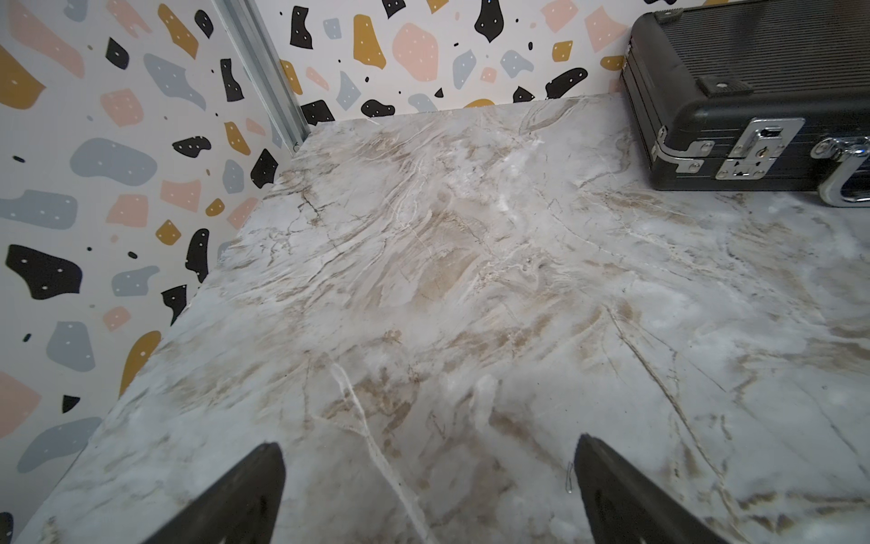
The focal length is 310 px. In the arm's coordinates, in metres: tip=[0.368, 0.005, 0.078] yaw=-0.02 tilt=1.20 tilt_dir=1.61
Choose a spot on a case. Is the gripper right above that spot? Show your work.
Case: at (747, 78)
Where the gripper would land: (451, 494)
Offset right in the image ≈ 0.222 m
Offset up in the image ≈ 0.211 m
Image right, in the arm's axes = (cos(yaw), sin(yaw)) = (cos(-0.02), sin(-0.02)) = (1.000, -0.020)
Image up, in the arm's axes = (-sin(yaw), cos(yaw)) = (0.020, 1.000)
Move = offset right × image right + offset up × image up = 0.222 × (1.000, -0.020) + 0.211 × (0.020, 1.000) = (0.226, 0.207) m
New position = tip + move = (0.368, 0.005) + (0.226, 0.207) = (0.594, 0.212) m
Distance to move = √(0.226² + 0.207²) = 0.306 m
Lined up (within 0.02 m)? 0.306 ≥ 0.02, so no
